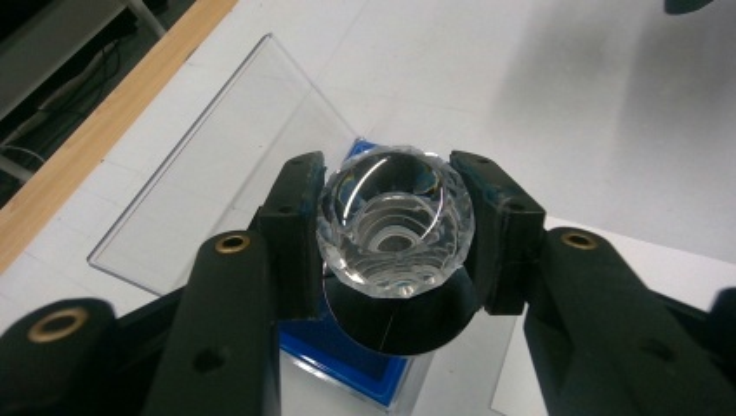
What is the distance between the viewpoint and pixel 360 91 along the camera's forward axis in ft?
0.95

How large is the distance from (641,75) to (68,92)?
190.6 centimetres

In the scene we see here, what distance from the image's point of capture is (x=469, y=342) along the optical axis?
18.7cm

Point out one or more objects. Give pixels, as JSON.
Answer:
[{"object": "clear faceted knob", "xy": [394, 222]}]

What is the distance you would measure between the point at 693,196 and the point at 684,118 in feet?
0.17

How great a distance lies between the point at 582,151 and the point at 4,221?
18.67 inches

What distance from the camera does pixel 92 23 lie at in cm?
139.4

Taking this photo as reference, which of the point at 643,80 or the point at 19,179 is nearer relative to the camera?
the point at 643,80

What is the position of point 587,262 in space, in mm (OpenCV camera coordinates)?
(41, 10, 71)

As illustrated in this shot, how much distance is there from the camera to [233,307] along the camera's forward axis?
61 millimetres

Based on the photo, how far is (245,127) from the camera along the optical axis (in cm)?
19.3

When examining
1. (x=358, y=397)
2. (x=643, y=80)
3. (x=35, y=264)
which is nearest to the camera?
(x=358, y=397)

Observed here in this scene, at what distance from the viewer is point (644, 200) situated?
20.1 centimetres

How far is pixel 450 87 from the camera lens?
0.27 meters

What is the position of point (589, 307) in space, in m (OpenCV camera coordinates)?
(0.035, 0.016, 0.060)

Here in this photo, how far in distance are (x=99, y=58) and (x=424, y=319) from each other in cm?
194.9

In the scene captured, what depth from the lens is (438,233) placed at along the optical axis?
9.0 cm

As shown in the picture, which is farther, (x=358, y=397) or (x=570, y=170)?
(x=570, y=170)
